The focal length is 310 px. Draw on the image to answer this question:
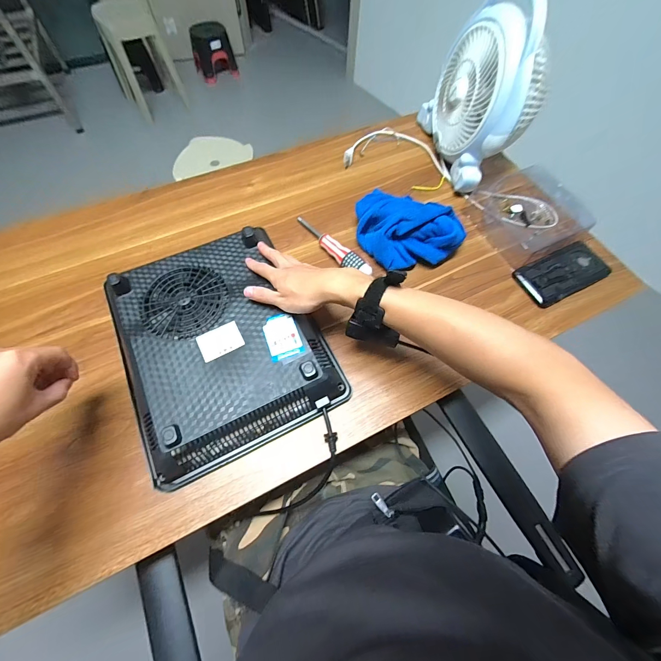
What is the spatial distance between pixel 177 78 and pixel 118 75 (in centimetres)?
33.7

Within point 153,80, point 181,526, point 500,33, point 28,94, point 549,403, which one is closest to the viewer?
point 549,403

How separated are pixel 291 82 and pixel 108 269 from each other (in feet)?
7.88

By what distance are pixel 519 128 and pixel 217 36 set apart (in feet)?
7.70

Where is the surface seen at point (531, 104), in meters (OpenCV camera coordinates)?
(0.349, -0.393, 0.536)

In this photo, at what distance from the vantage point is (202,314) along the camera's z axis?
44.0cm

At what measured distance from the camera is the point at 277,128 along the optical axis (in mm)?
2311

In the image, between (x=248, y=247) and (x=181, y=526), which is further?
(x=248, y=247)

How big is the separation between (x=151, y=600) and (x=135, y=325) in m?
0.36

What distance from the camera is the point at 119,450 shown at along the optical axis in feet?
1.32

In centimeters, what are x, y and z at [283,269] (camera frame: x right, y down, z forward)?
(-6.6, -8.5, 42.8)

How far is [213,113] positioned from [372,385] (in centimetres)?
251.0

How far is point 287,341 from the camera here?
42.1 cm

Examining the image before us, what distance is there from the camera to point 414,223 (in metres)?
0.50

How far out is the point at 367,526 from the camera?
450 mm

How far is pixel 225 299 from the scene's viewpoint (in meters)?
0.45

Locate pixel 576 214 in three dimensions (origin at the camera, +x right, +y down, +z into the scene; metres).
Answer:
(0.463, -0.217, 0.580)

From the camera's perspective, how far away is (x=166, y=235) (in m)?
0.56

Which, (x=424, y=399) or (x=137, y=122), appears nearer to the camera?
(x=424, y=399)

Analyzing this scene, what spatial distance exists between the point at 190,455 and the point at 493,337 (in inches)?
14.30

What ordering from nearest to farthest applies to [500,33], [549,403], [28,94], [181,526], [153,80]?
[549,403], [181,526], [500,33], [28,94], [153,80]

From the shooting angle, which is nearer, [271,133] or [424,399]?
[424,399]

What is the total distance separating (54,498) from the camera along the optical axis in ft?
1.26
